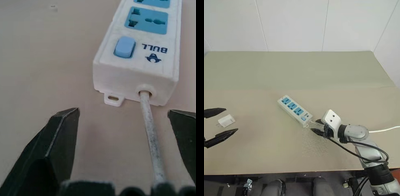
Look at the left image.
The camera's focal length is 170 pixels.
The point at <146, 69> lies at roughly 121 mm from the camera.
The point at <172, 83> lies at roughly 120 mm from the camera.
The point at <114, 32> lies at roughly 138 mm from the camera.
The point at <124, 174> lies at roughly 110 mm from the camera.
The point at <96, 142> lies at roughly 124 mm from the camera.
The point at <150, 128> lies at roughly 99 mm from the camera.
